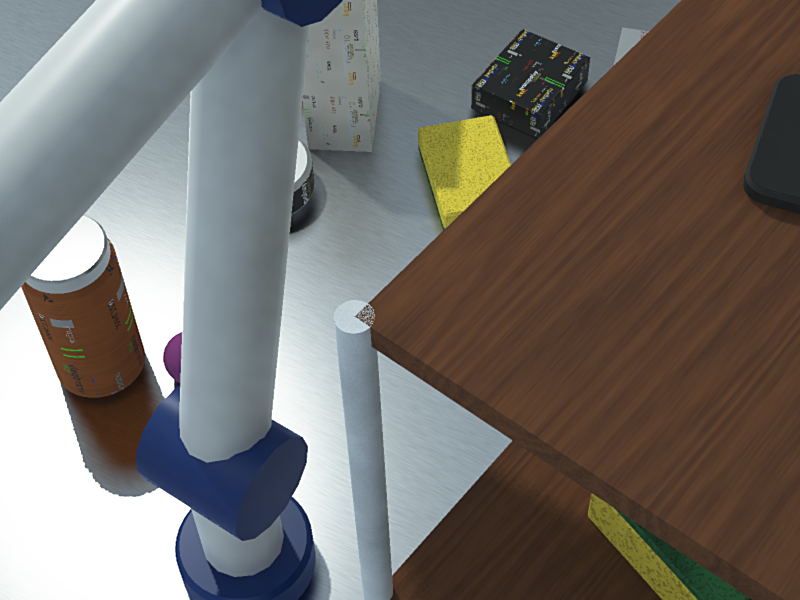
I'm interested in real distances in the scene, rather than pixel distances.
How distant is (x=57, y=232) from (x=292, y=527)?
17.57 inches

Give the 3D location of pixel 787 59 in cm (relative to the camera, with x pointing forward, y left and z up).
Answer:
(59.3, -16.8, 10.4)

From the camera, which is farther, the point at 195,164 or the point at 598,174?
the point at 195,164

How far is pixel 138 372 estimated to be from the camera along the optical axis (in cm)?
108.4

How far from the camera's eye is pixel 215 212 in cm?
71.8

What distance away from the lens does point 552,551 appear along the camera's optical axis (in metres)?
0.715

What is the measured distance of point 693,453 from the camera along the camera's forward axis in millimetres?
476

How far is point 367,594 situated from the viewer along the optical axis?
2.274ft

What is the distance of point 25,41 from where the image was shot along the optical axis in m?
1.336

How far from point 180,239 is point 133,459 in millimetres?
219

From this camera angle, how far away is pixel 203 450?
0.832 m

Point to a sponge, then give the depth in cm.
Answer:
(461, 162), 118.9 cm

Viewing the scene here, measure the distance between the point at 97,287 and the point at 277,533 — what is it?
22.0 centimetres

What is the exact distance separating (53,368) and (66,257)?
0.156m

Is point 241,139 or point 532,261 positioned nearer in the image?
point 532,261

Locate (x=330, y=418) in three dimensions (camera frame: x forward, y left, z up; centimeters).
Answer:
(106.4, 5.4, -9.2)

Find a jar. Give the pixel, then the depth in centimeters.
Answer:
(86, 313), 99.2 centimeters

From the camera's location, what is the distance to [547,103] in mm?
1222

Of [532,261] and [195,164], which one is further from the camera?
[195,164]
